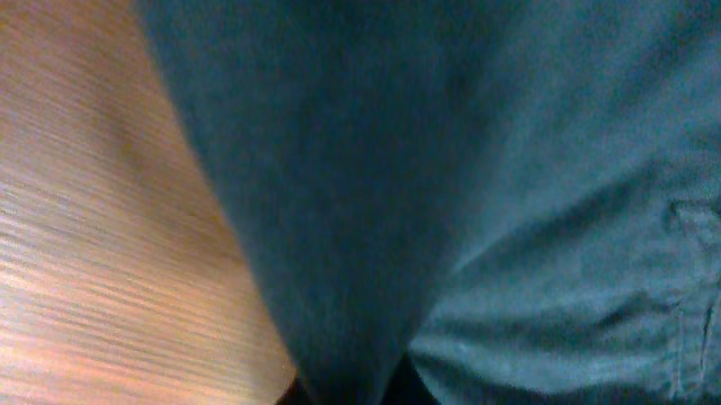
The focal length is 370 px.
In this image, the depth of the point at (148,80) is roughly 0.09 meters.
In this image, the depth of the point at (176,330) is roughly 0.10 meters.
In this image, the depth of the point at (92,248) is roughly 0.09 meters.
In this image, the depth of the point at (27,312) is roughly 0.09 meters.
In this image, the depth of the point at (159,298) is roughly 0.10 meters.
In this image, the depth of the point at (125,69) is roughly 0.09 meters.
